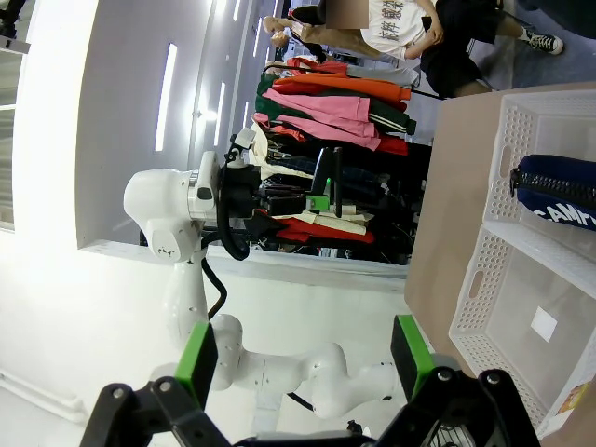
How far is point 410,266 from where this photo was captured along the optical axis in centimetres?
97.1

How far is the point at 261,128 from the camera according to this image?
188.6 cm

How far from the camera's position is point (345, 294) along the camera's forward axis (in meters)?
1.950

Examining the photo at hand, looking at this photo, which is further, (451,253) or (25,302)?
(25,302)

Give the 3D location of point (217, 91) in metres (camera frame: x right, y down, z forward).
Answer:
(-1.115, -1.874, 4.288)

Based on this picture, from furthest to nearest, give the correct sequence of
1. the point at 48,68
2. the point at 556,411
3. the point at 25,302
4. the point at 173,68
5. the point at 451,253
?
the point at 173,68 → the point at 25,302 → the point at 48,68 → the point at 451,253 → the point at 556,411

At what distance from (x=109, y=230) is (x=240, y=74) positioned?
396.8cm

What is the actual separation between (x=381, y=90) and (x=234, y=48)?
3884 millimetres

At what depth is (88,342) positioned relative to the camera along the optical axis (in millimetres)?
1879

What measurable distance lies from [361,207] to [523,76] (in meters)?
1.246

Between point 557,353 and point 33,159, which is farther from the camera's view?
point 33,159

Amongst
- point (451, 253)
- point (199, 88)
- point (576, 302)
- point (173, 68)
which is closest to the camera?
point (576, 302)

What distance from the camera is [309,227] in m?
2.086

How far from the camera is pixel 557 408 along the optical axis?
25.9 centimetres

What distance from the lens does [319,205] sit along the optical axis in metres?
0.554

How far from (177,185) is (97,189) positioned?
1.837m

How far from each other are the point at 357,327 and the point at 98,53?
92.69 inches

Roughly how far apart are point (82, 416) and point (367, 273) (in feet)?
8.142

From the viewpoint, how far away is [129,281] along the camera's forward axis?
5.902 ft

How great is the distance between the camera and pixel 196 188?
0.504m

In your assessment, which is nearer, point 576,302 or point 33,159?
point 576,302

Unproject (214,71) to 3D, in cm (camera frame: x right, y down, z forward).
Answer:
(-111.1, -207.4, 404.0)

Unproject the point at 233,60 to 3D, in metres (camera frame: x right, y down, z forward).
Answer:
(-1.016, -2.593, 4.736)
